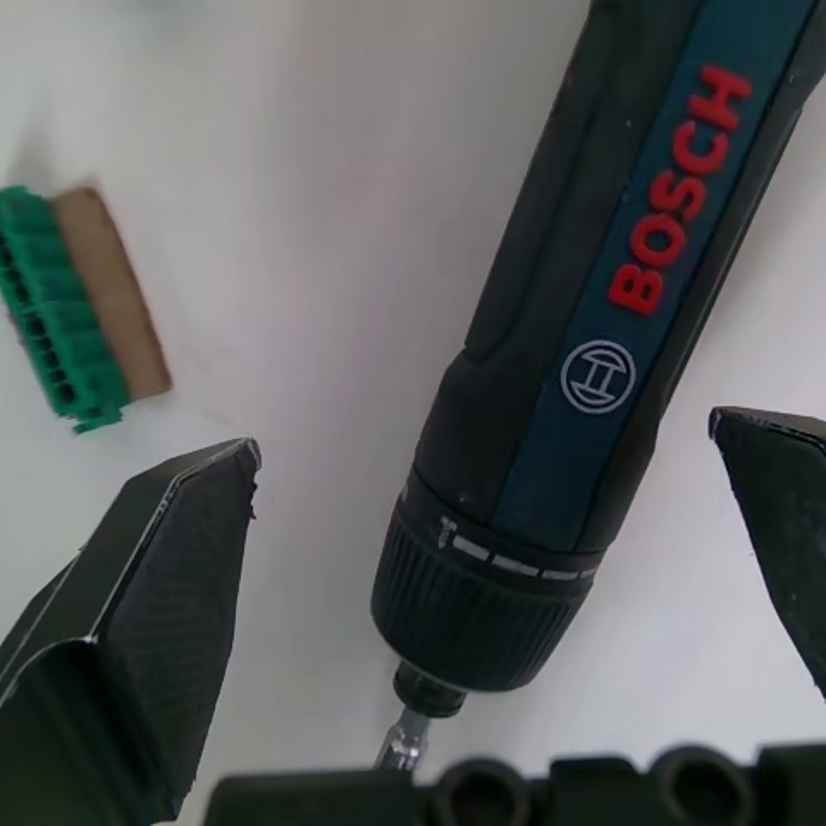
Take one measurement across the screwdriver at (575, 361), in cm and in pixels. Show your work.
Real span ≈ 3.3 cm
Opposite edges: (476, 315), (666, 403)
Span in pixels = √((666 - 476)² + (403 - 315)²) = 209 px
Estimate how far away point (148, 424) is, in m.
0.14
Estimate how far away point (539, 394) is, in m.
0.10
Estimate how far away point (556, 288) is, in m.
0.10
